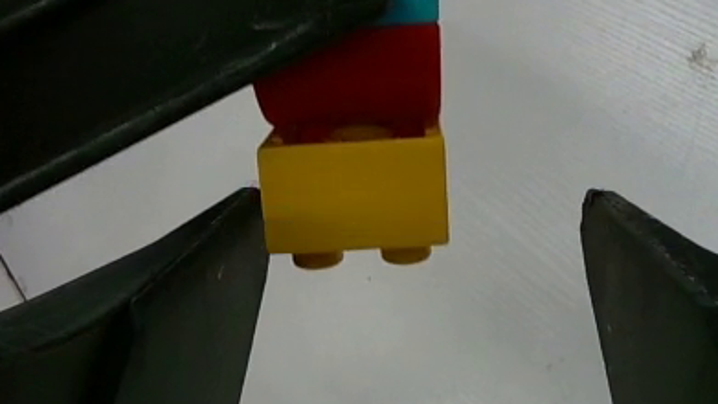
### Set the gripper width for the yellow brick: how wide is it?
1.9 centimetres

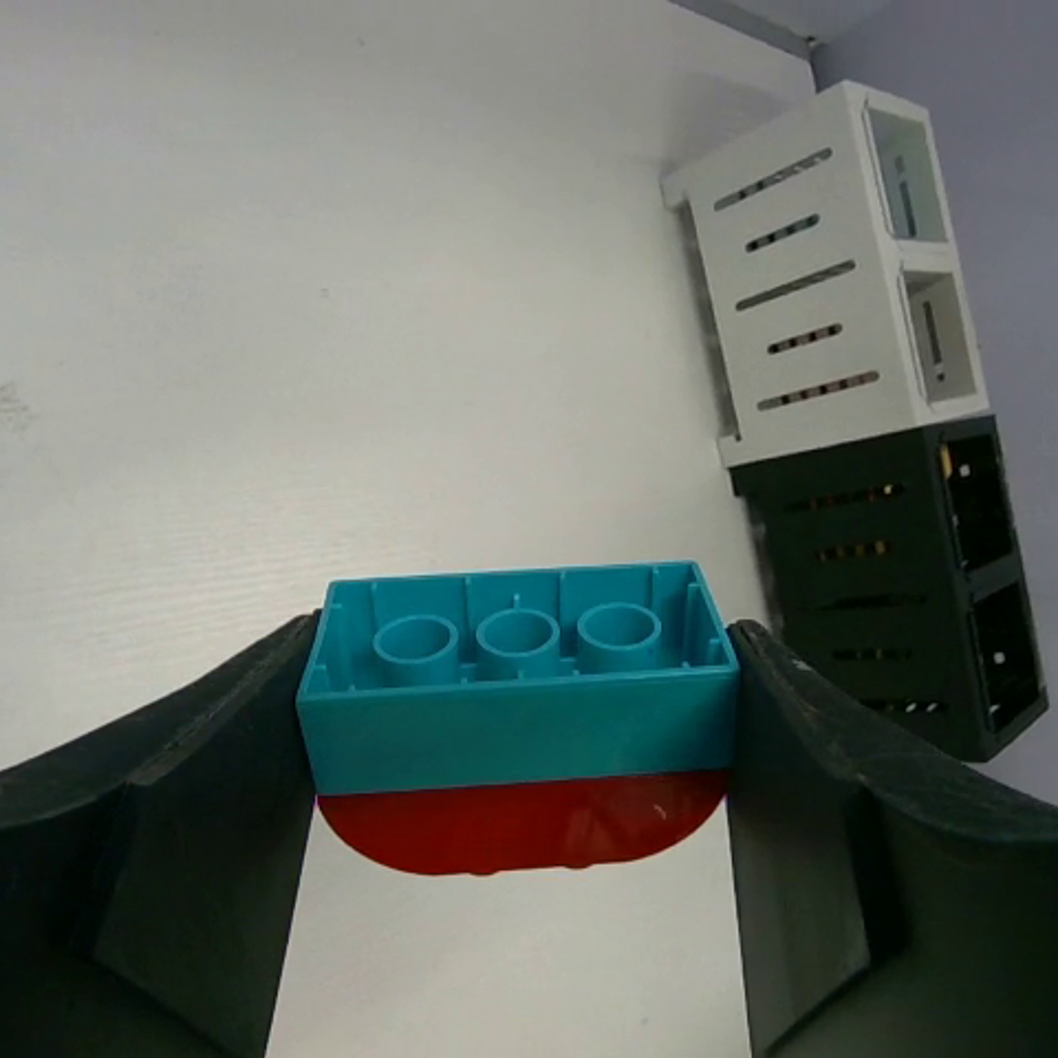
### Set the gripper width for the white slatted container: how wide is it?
14.2 centimetres

